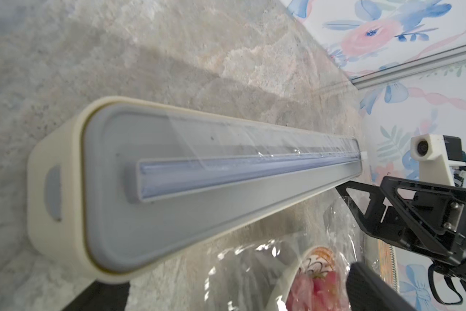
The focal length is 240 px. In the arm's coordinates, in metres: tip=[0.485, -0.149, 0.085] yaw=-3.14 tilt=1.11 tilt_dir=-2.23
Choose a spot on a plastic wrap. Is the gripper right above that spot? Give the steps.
Plastic wrap: at (274, 296)
Going straight down, the gripper lands at: (145, 256)
Error right in the image ≈ 0.098 m
Error up in the image ≈ -0.034 m
Image right, in the arm's axes = (cos(yaw), sin(yaw)) = (cos(-3.14), sin(-3.14)) = (-1.000, -0.002)
Image up, in the arm's axes = (-sin(yaw), cos(yaw)) = (0.002, -1.000)
Move = error right * image right + error up * image up = 0.098 * (-1.000, -0.002) + (-0.034) * (0.002, -1.000) = (-0.098, 0.034) m
Goal = tip + move = (0.485, -0.149) + (-0.098, 0.034) = (0.387, -0.115) m
Length of the move = sqrt((-0.098)^2 + 0.034^2) = 0.104 m
Lined up (within 0.02 m)? 0.104 >= 0.02, so no
